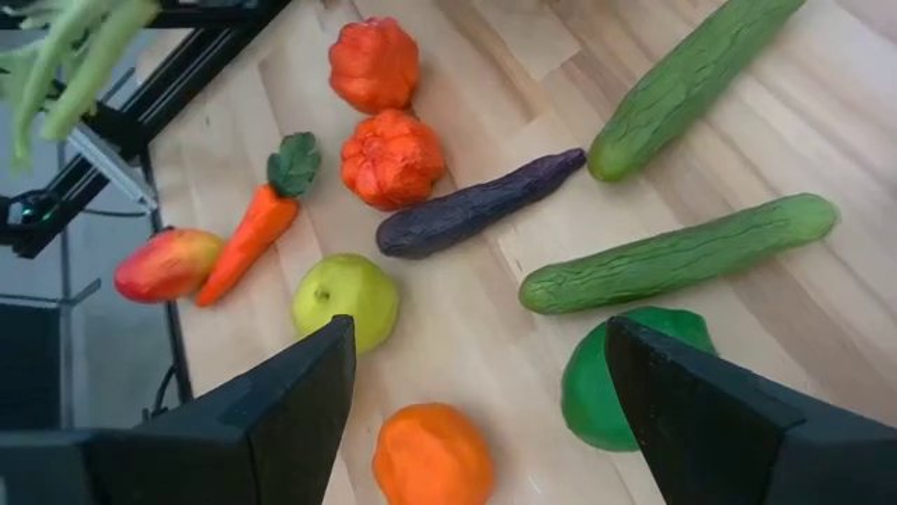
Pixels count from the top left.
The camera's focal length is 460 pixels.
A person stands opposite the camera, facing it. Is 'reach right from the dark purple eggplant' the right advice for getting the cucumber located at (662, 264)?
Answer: no
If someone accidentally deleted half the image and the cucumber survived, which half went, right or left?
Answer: left
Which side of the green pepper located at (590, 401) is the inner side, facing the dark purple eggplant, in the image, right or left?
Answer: left
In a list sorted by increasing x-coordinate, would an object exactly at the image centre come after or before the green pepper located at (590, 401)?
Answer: before
